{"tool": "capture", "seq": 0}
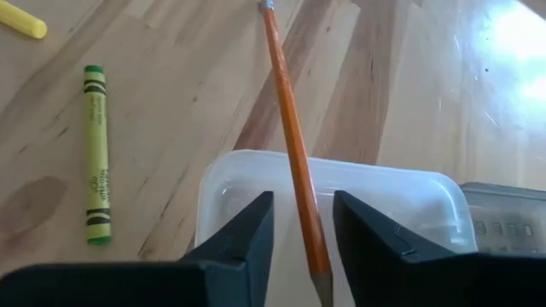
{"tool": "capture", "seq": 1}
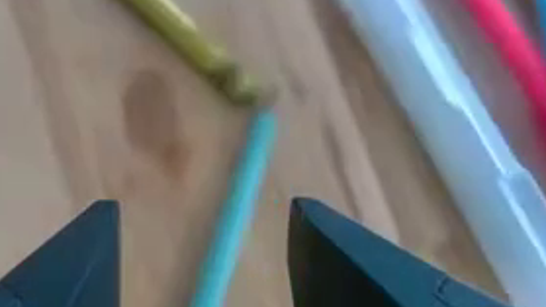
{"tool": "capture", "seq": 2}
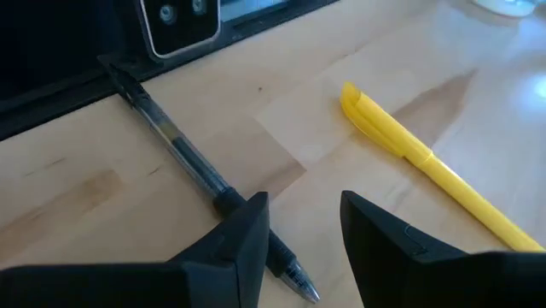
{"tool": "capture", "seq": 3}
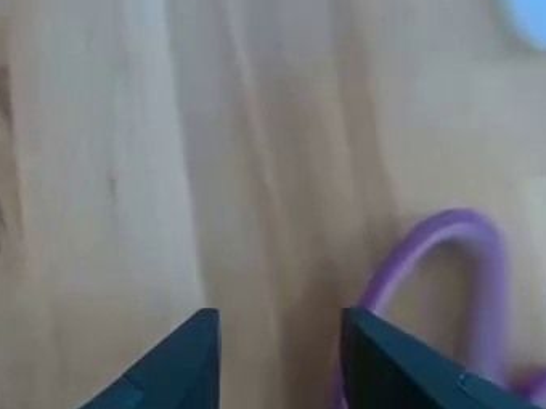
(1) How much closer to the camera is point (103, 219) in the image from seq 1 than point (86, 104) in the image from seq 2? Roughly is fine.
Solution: 4 cm
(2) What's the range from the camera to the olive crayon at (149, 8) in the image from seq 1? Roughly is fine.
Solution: around 19 cm
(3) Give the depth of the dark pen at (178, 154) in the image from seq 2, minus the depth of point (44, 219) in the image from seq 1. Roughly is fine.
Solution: -4 cm
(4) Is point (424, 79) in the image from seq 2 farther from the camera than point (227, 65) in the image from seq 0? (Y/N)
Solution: Y
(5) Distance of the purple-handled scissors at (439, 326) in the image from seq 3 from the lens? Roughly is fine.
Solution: around 14 cm
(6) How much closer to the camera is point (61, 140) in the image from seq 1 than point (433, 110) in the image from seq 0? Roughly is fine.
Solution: 4 cm
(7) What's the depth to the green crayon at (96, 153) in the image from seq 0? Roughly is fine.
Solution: around 12 cm
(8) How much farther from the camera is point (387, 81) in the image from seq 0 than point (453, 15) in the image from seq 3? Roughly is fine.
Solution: 5 cm
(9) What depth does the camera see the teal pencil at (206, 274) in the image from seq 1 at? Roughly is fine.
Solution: around 17 cm
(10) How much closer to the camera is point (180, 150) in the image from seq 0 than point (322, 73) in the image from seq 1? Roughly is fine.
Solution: 7 cm
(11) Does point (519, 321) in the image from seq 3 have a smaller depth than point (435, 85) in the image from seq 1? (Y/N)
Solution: Y
